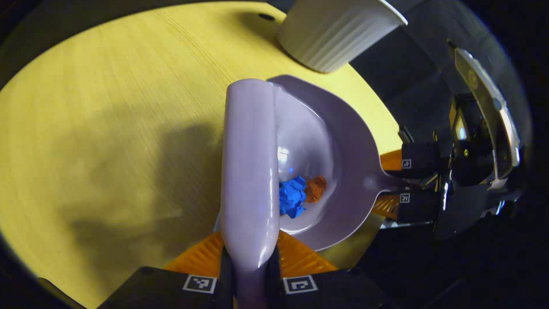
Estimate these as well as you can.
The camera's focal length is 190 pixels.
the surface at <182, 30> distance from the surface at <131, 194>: 13.3 inches
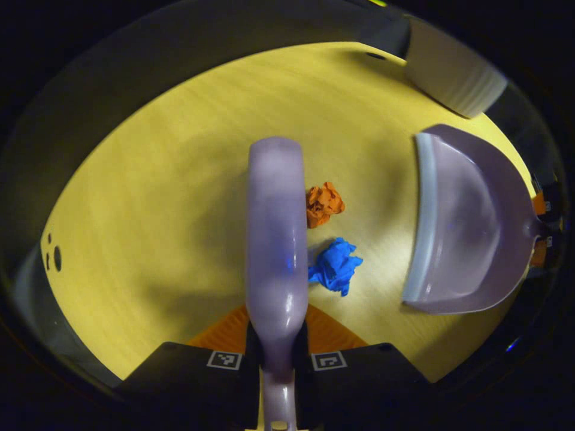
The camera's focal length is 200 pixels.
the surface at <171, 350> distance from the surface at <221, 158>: 7.8 inches
